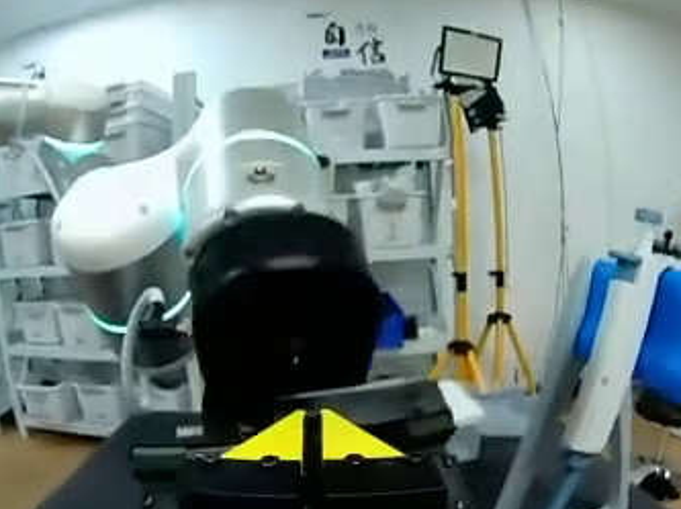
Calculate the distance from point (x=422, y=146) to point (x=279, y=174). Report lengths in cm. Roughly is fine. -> 168 centimeters
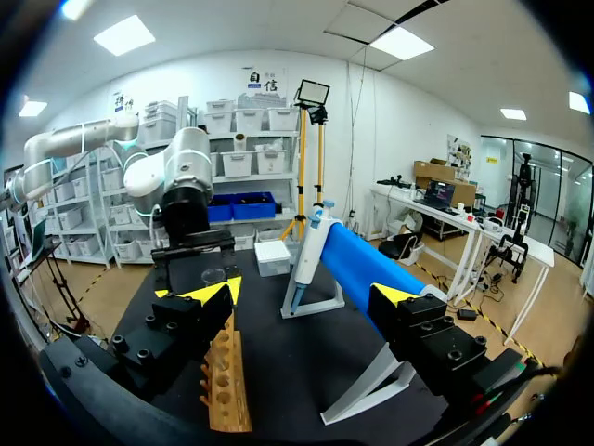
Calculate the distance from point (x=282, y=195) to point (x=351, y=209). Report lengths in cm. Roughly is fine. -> 101 centimeters
